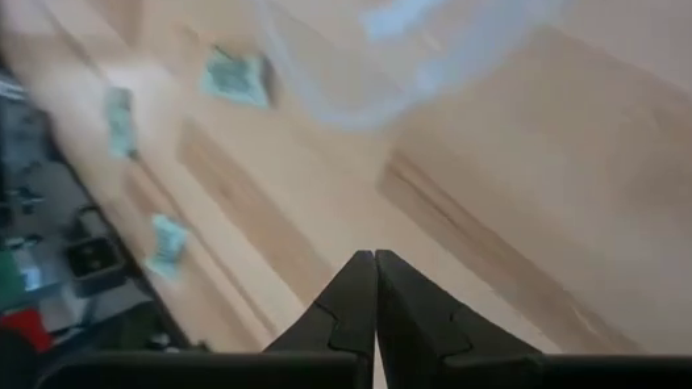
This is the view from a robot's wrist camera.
### When you look at this photo, can you tell me which of the two, point column 199, row 40 or point column 487, row 166, is positioned farther away from the camera that took it?
point column 199, row 40

### Is point column 346, row 38 or is point column 0, row 125 the farther one from the camera?
point column 0, row 125

### What distance is point column 265, row 179 from the camera at?
about 24.4 centimeters

### Tell me the distance between the camera and point column 420, row 376.
about 6.8 centimeters

### Has point column 40, row 54 got more than 21 centimeters of space between it and the camera? Write 1 for yes and 0 for no.
1

